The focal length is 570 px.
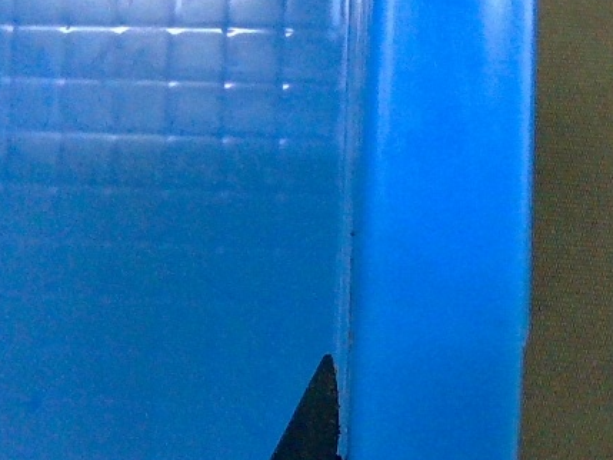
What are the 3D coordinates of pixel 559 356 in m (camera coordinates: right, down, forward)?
(0.124, 0.062, 0.277)

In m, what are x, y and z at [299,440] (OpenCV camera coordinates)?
(-0.001, 0.026, 0.070)

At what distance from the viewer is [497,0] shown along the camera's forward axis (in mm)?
62

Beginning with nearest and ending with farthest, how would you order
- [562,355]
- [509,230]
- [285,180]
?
1. [509,230]
2. [285,180]
3. [562,355]

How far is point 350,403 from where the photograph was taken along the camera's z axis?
6.3cm

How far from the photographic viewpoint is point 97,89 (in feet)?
0.755

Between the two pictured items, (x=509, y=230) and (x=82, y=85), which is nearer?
(x=509, y=230)

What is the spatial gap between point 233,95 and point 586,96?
0.614 feet

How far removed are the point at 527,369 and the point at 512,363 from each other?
239 millimetres

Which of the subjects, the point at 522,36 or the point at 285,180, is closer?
the point at 522,36

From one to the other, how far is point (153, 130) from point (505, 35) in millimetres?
187

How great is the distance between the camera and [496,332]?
0.060m

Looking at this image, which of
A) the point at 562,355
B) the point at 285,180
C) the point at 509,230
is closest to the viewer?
the point at 509,230

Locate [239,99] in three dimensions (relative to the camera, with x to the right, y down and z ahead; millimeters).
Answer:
(-26, -52, 227)

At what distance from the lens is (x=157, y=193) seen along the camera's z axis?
8.98 inches

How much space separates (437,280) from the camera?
0.061 meters

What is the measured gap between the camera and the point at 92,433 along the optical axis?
0.228 meters

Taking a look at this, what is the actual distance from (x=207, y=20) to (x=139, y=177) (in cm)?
6.8

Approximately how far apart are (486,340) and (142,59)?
206 millimetres

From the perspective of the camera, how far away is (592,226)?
0.285 meters

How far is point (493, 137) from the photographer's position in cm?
6.0

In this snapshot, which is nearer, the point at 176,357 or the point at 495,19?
the point at 495,19

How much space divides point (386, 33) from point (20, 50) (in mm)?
216
